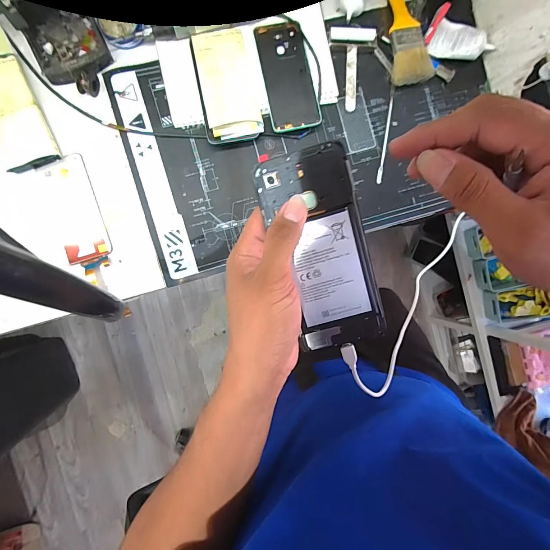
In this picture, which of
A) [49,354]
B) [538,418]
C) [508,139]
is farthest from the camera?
[49,354]

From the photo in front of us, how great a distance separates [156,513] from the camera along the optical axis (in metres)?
0.259

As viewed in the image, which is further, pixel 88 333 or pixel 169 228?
pixel 88 333

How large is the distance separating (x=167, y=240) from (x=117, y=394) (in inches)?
40.49

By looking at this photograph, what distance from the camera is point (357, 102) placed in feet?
1.683

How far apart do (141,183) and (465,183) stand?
449 mm

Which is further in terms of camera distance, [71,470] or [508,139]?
[71,470]

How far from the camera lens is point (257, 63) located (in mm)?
476

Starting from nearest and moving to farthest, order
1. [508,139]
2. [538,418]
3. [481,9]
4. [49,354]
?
[508,139]
[481,9]
[538,418]
[49,354]

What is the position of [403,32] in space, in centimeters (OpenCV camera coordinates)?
(19.5, -36.7, 49.0)

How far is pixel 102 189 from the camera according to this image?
1.591ft

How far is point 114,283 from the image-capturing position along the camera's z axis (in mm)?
491

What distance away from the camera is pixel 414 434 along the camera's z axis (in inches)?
10.29

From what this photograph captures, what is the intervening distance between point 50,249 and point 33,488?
125.4 cm

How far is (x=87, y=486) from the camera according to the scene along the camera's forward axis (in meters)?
1.232

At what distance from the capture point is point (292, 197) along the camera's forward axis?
0.241 metres

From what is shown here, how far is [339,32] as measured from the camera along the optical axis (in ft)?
1.606

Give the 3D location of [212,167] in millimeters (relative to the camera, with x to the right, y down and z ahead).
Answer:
(-97, -166, 499)

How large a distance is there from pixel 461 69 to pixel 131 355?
1300mm

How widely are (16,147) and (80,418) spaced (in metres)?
1.139

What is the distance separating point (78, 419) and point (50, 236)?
1068 millimetres

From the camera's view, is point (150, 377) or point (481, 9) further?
point (150, 377)

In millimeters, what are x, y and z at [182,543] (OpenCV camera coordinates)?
(-71, 207, 250)
